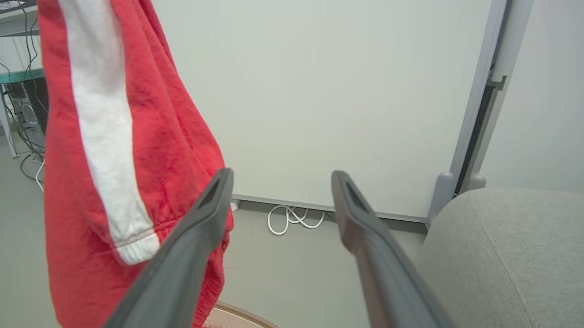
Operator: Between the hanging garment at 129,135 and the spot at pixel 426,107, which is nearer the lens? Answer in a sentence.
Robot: Out of the spot at pixel 426,107 and the hanging garment at 129,135, closest to the camera is the hanging garment at 129,135.
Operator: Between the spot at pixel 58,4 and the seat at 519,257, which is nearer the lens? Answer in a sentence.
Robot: Out of the seat at 519,257 and the spot at pixel 58,4, closest to the camera is the spot at pixel 58,4.
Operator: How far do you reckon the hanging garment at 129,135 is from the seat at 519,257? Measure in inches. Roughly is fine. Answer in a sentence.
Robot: As the crow flies, the hanging garment at 129,135 to the seat at 519,257 is 16in.
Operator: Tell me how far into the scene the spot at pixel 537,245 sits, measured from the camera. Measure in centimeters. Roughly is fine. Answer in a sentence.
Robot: The spot at pixel 537,245 is at a depth of 30cm.
